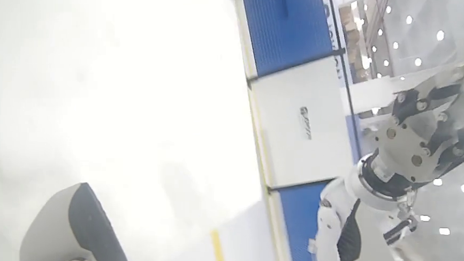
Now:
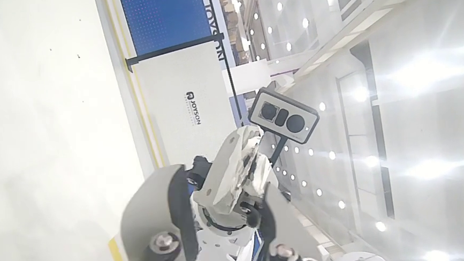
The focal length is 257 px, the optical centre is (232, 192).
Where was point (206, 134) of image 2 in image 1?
[316, 150]
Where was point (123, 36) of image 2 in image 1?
[247, 57]
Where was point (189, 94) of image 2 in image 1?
[303, 109]
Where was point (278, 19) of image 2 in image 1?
[406, 33]
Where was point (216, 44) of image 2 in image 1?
[336, 62]
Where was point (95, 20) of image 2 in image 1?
[235, 30]
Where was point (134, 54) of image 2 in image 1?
[254, 73]
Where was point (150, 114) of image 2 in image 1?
[262, 129]
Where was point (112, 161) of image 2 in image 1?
[236, 152]
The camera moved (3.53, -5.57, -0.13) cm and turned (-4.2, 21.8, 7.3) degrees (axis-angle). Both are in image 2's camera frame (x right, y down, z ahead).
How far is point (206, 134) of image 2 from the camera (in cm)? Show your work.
Same point in image 1: (316, 150)
Lens distortion: small
Without the rotation = (316, 150) rotated by (4.2, -21.8, -7.3) degrees = (209, 129)
Parallax in y = 129 - 134 = -5 px, too small to triangulate
Depth by eye ≈ 315.9 cm
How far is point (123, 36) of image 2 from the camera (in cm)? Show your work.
Same point in image 1: (247, 57)
Lens distortion: small
Without the rotation = (247, 57) rotated by (4.2, -21.8, -7.3) degrees = (124, 27)
Parallax in y = 27 - 36 = -9 px, too small to triangulate
Depth by eye ≈ 287.9 cm
